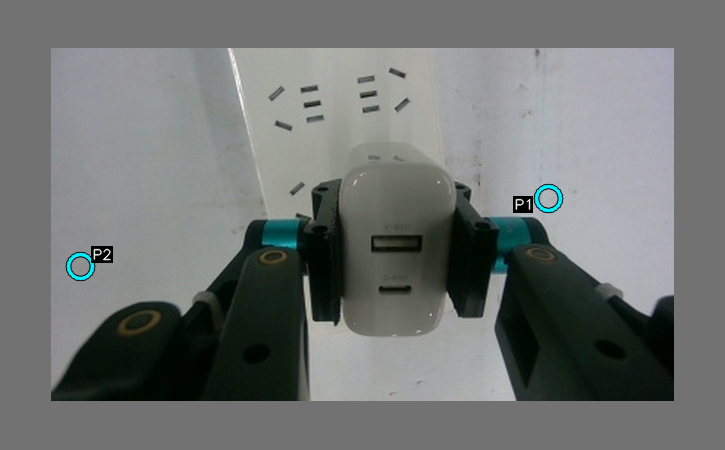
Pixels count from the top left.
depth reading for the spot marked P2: 17.4 centimeters
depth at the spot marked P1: 19.1 centimeters
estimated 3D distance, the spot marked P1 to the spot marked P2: 27.0 centimeters
